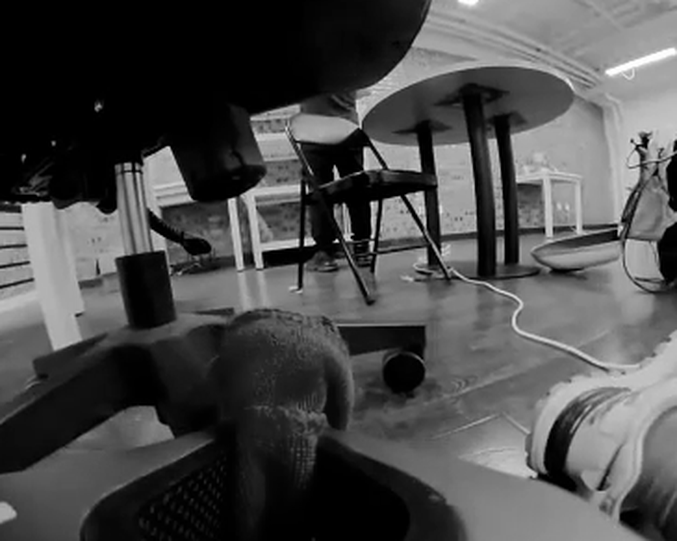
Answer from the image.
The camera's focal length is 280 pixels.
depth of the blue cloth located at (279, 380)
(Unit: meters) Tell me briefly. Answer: Close to 0.095 m.
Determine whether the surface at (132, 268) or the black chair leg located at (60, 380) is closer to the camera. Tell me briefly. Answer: the black chair leg located at (60, 380)
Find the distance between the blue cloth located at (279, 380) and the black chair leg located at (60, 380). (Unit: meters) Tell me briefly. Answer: Close to 0.207 m.
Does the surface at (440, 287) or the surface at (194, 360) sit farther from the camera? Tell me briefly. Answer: It would be the surface at (440, 287).
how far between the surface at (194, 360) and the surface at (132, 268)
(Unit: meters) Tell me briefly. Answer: About 0.102 m, straight-line.
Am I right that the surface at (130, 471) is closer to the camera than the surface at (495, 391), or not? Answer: yes
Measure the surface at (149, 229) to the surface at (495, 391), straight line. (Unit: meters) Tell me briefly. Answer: It's about 0.483 m.
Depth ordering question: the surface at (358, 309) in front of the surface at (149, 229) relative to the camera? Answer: no
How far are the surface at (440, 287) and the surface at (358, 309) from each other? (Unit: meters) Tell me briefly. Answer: Looks like 0.365 m.
